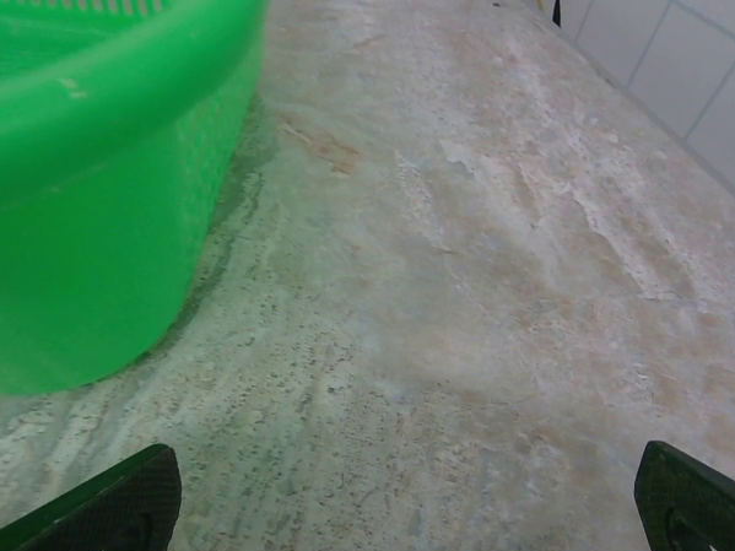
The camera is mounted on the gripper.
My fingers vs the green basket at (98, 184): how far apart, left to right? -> left by 5 cm
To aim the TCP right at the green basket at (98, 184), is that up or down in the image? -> up
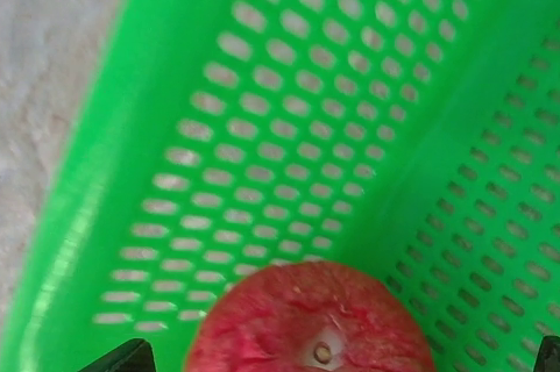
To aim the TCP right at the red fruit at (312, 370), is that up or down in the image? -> down
